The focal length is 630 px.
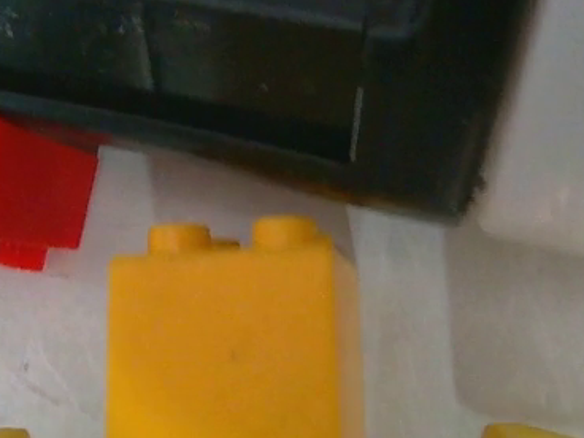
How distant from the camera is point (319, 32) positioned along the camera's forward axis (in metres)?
0.070

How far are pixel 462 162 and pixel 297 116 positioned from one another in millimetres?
21

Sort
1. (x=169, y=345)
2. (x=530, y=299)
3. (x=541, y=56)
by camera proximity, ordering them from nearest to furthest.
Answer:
(x=541, y=56), (x=169, y=345), (x=530, y=299)

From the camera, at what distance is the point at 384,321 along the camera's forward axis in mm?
108

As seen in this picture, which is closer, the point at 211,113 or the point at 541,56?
the point at 541,56

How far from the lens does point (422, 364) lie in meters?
0.105

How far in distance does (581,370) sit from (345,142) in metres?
0.057

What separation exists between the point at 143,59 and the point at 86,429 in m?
0.073

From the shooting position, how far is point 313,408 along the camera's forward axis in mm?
77

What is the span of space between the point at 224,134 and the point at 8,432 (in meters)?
0.051

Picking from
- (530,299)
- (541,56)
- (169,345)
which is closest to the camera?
(541,56)

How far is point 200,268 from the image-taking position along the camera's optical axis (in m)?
0.083

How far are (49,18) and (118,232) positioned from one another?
0.158 ft

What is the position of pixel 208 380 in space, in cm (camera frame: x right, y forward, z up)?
(-1.1, 8.0, -2.1)

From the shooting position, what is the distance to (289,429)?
0.253 ft

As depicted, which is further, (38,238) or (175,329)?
(38,238)

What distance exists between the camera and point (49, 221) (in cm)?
11.1

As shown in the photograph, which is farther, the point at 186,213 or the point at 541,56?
the point at 186,213

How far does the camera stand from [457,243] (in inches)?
4.23

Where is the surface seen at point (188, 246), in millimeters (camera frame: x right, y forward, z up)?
(-15, 87, -4)

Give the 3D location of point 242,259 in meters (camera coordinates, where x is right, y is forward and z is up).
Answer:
(-0.007, 0.082, -0.005)

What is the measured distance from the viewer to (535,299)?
0.104 metres
